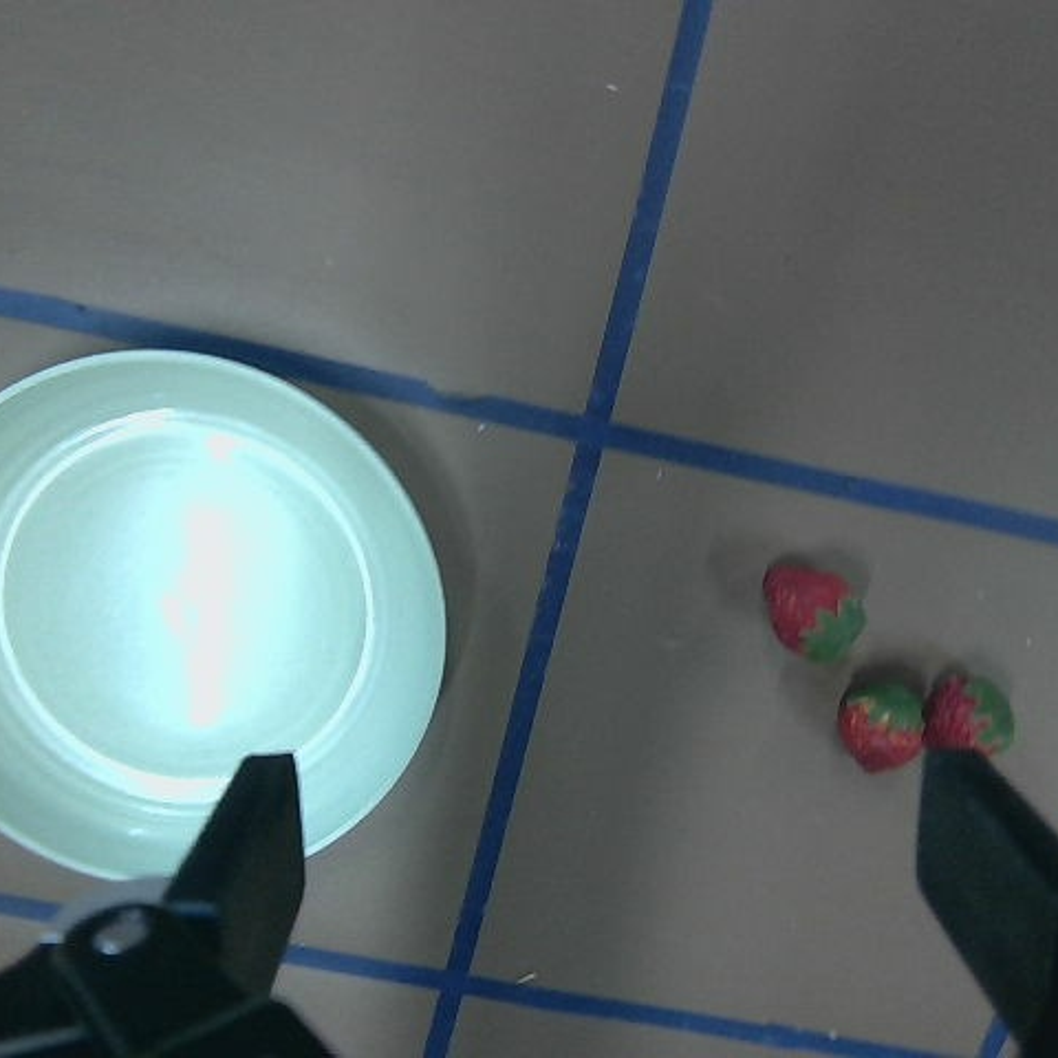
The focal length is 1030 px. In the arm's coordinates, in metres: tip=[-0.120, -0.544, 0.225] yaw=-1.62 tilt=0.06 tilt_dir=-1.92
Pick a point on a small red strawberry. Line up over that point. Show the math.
Small red strawberry: at (816, 611)
Spot straight below the gripper: (540, 491)
Error right in the picture ~ 0.098 m
Error up in the picture ~ -0.041 m
Picture right, in the arm's axes = (cos(yaw), sin(yaw)) = (cos(-1.62), sin(-1.62)) = (-0.049, -0.999)
Picture up, in the arm's axes = (-sin(yaw), cos(yaw)) = (0.999, -0.049)
Move = error right * picture right + error up * picture up = 0.098 * (-0.049, -0.999) + (-0.041) * (0.999, -0.049) = (-0.046, -0.096) m
Target = tip + move = (-0.120, -0.544) + (-0.046, -0.096) = (-0.166, -0.640) m
Length of the move = sqrt((-0.046)**2 + (-0.096)**2) = 0.106 m
Already lined up (within 0.02 m)? 0.106 >= 0.02, so no
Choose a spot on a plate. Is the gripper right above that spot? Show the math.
Plate: at (159, 574)
Spot straight below the gripper: (540, 491)
Error right in the picture ~ -0.142 m
Error up in the picture ~ -0.026 m
Picture right, in the arm's axes = (cos(yaw), sin(yaw)) = (cos(-1.62), sin(-1.62)) = (-0.049, -0.999)
Picture up, in the arm's axes = (-sin(yaw), cos(yaw)) = (0.999, -0.049)
Move = error right * picture right + error up * picture up = -0.142 * (-0.049, -0.999) + (-0.026) * (0.999, -0.049) = (-0.019, 0.143) m
Target = tip + move = (-0.120, -0.544) + (-0.019, 0.143) = (-0.139, -0.401) m
Length of the move = sqrt((-0.019)**2 + 0.143**2) = 0.144 m
Lined up (within 0.02 m)? 0.144 >= 0.02, so no
